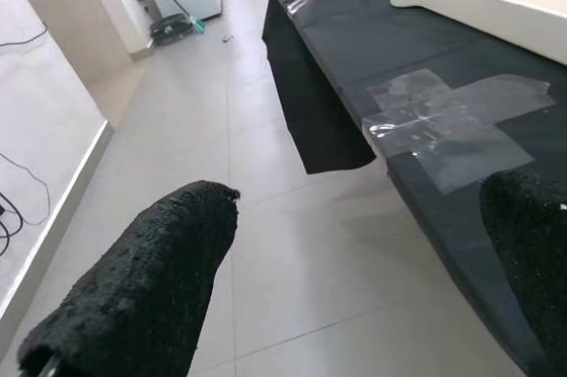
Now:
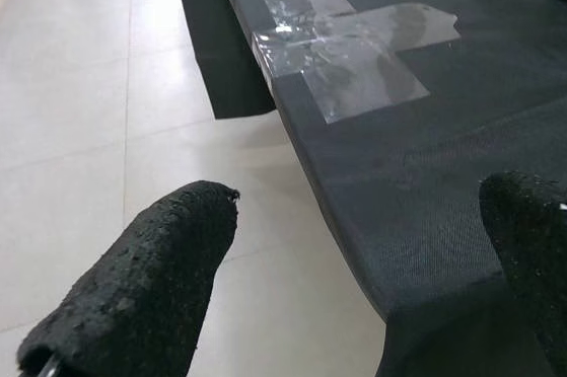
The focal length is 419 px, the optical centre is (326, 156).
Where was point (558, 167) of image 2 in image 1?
out of view
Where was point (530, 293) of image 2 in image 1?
on the gripper
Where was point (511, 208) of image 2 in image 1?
on the gripper
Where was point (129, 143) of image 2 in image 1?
hidden
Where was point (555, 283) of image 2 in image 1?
on the gripper
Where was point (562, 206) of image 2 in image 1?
on the gripper
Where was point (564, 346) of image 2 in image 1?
on the gripper
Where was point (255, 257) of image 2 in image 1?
[358, 320]
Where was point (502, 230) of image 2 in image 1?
on the gripper
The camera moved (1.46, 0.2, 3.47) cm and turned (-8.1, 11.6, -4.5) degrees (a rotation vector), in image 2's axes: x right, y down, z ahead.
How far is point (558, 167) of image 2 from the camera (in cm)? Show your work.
Match in image 1: out of view, so can't triangulate
Estimated depth ≈ 17.5 cm
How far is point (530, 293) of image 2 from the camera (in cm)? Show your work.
Match in image 1: it moves with the camera, so can't triangulate
Estimated depth ≈ 8.1 cm
